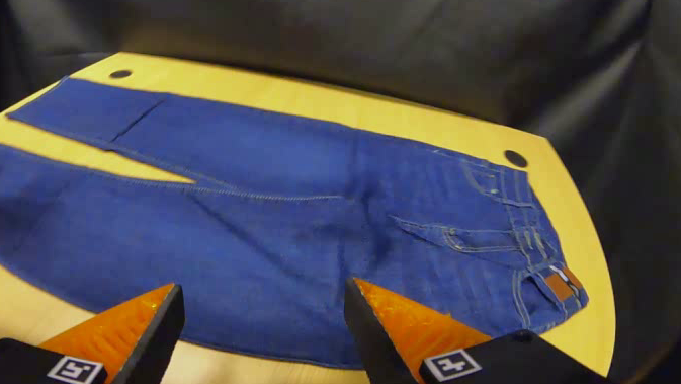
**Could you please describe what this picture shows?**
The picture shows a pair of blue jeans laid out on a light-coloured table, with two orange and black gripper fingers in the foreground.

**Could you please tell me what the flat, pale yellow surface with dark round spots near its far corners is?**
It appears to be a light wood-coloured tabletop.

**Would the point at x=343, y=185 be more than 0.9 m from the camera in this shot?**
No

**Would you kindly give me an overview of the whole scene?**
A pair of blue jeans is spread out on a pale yellow table, with the waistband towards the right and the legs stretching to the left. Dark fabric hangs behind the table, and two orange and black gripper fingers with black-and-white markers reach in from the bottom edge.

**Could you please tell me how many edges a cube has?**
A cube has twelve edges.

